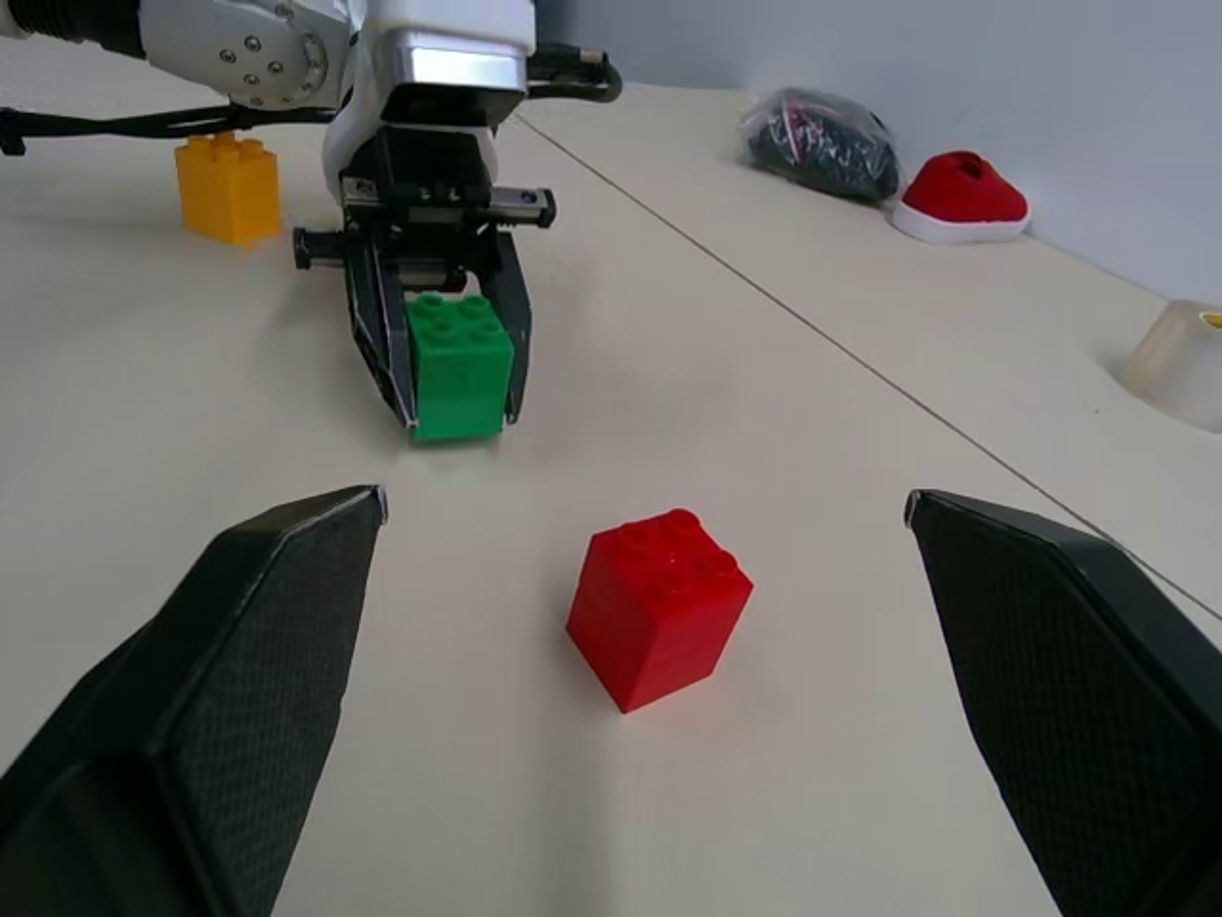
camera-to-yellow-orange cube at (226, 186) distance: 32.4 cm
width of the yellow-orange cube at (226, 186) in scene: 4.2 cm
